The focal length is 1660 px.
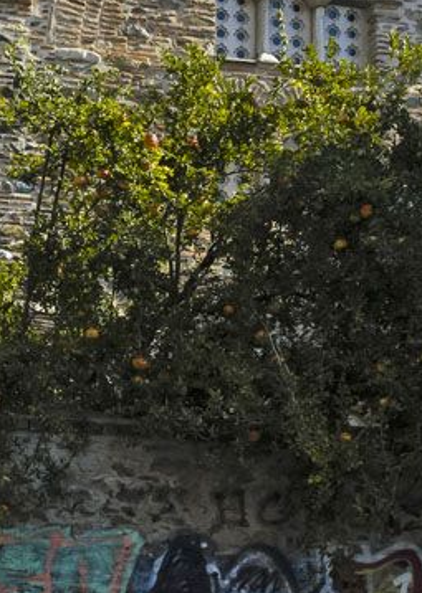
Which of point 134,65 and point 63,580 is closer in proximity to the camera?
point 63,580

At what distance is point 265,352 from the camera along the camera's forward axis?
9.57m

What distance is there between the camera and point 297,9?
15.8m

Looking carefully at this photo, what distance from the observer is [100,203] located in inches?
395

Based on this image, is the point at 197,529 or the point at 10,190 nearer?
the point at 197,529

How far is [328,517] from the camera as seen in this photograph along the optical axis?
369 inches

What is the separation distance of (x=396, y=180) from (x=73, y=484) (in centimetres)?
255

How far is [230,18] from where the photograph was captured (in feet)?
51.2

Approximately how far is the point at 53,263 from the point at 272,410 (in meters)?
1.61

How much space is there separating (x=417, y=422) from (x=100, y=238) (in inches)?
85.5

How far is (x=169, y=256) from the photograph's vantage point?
32.7ft

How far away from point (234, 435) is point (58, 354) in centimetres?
111

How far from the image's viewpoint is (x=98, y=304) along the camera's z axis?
32.4ft

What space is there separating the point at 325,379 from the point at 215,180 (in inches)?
61.3

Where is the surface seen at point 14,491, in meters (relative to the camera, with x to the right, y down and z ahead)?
(-1.08, 1.07, 9.21)

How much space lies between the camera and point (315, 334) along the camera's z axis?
968cm

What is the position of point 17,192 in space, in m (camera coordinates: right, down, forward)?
(-1.64, -0.89, 14.12)

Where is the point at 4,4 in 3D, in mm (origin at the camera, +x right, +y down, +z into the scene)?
(-1854, -2623, 14813)

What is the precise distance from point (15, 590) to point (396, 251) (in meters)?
2.81

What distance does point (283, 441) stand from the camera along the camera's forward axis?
9.54 m

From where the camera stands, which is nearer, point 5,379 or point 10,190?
point 5,379
